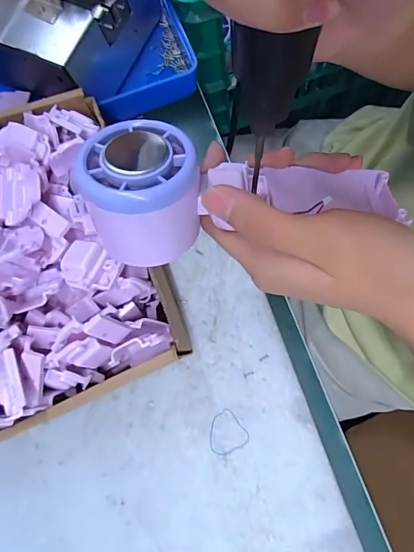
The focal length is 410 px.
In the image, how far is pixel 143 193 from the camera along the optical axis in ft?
0.581

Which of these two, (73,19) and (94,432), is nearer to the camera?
(73,19)

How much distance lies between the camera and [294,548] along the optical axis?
30.8 cm

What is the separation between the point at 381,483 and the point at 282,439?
0.246 m

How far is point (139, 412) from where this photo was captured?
329 millimetres

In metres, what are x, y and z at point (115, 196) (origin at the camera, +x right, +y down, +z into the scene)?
(-0.038, -0.036, 0.177)

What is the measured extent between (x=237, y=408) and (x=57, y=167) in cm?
21.4

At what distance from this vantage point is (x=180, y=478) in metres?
0.320

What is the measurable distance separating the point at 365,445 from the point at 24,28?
557 millimetres

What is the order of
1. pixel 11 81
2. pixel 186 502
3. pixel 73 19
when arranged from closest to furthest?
pixel 73 19 < pixel 186 502 < pixel 11 81

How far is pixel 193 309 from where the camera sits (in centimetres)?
33.2

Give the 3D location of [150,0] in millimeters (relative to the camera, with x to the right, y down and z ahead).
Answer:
(-51, -249, 336)

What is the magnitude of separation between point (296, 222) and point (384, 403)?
0.392 m

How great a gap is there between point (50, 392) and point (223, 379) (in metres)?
0.120

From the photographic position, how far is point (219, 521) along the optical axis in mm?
314

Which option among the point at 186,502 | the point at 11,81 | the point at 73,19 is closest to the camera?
the point at 73,19

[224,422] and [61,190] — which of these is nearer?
[61,190]

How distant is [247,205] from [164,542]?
0.820ft

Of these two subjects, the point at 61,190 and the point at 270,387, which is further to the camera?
the point at 270,387

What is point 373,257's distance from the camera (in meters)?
0.178

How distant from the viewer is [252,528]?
0.311m

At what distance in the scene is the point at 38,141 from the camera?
26.9 centimetres

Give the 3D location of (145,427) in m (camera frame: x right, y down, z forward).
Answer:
(-0.041, 0.103, 0.327)
